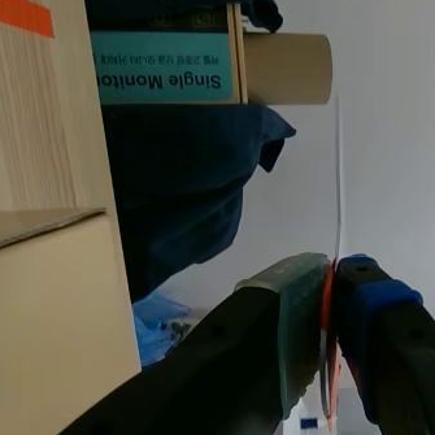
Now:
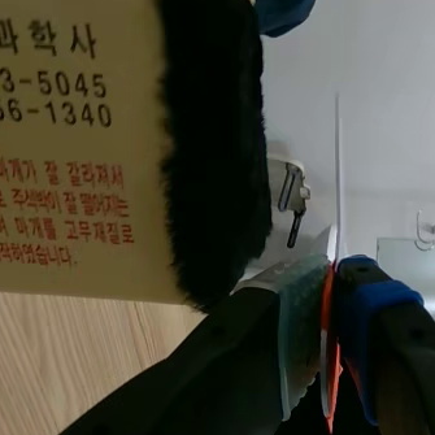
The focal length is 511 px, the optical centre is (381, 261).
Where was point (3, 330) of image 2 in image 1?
out of view
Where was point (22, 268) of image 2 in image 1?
out of view
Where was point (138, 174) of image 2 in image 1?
out of view
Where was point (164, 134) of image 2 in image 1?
out of view
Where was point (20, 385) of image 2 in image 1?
out of view
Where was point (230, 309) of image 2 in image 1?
on the gripper
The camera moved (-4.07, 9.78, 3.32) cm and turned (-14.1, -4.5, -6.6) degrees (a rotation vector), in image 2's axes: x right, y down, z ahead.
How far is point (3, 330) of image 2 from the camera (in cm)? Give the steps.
Match in image 1: out of view, so can't triangulate
Depth ≈ 22.3 cm
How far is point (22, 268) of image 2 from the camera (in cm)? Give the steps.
Match in image 1: out of view, so can't triangulate
Depth ≈ 16.1 cm
